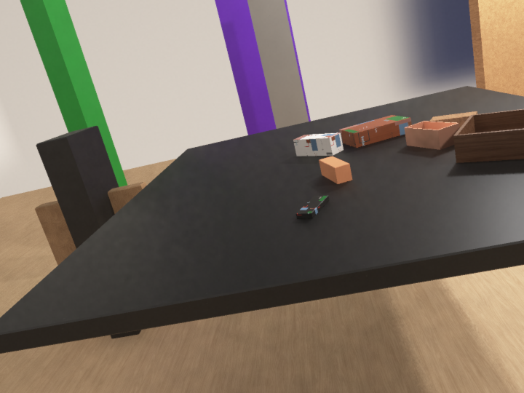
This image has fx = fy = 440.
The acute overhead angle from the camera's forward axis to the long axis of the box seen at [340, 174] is 8°.
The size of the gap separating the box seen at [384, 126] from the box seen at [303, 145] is 28 mm.
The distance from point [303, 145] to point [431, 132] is 317 mm.
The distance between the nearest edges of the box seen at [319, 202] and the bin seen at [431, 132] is 291 mm.
